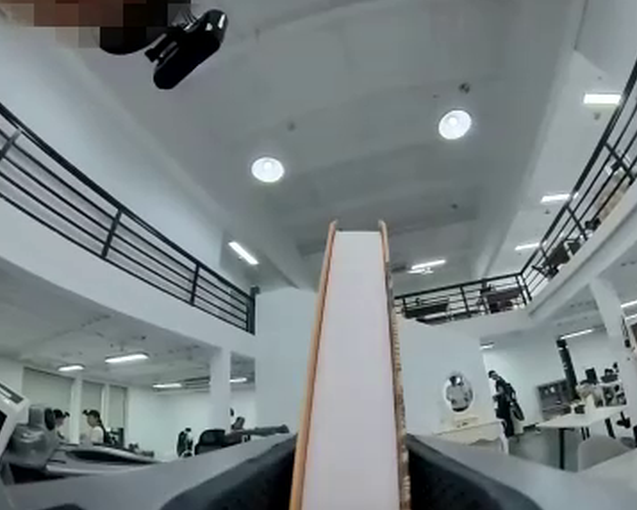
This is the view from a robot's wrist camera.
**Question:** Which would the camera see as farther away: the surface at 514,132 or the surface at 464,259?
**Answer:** The surface at 464,259.

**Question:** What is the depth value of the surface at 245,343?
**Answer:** Approximately 4.65 m.

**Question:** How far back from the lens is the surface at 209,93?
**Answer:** Approximately 4.26 m.

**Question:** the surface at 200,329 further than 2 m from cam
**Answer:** Yes.

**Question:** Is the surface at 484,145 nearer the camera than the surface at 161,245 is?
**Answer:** No.

